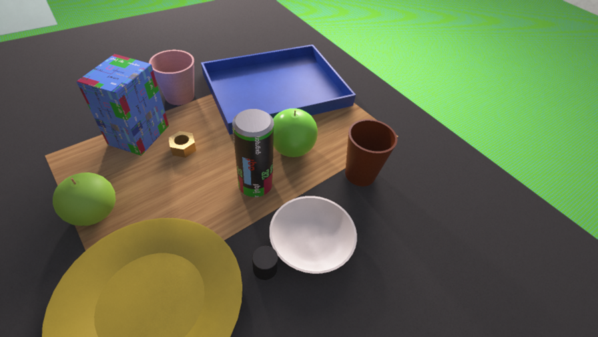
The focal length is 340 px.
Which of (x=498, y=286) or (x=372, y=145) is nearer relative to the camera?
(x=498, y=286)

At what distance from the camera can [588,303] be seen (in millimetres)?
446

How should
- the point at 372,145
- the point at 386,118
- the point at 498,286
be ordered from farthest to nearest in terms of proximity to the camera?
the point at 386,118
the point at 372,145
the point at 498,286

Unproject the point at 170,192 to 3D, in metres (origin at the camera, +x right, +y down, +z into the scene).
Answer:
(-0.194, 0.036, 0.513)

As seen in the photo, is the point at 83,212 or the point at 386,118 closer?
the point at 83,212

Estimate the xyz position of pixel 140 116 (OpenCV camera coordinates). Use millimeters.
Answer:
(-245, -80, 524)

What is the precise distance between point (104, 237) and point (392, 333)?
0.38 m

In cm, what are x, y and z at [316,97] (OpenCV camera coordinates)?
(3.5, -14.4, 68.9)

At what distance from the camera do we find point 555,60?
2.27 m

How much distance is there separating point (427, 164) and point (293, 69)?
0.35 metres

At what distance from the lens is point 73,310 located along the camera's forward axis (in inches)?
15.10

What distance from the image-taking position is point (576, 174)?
1.57m

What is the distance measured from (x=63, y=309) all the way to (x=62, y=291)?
21 mm

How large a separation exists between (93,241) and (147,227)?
74mm

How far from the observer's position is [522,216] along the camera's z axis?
532 mm

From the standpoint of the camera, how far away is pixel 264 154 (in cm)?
45.0

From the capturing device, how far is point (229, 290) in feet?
1.34

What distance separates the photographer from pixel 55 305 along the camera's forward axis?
1.251 ft

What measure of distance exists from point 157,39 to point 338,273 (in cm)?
68.1

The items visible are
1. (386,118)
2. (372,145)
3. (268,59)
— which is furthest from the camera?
(268,59)

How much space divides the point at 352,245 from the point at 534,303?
0.25m

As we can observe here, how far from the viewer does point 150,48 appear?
768 millimetres
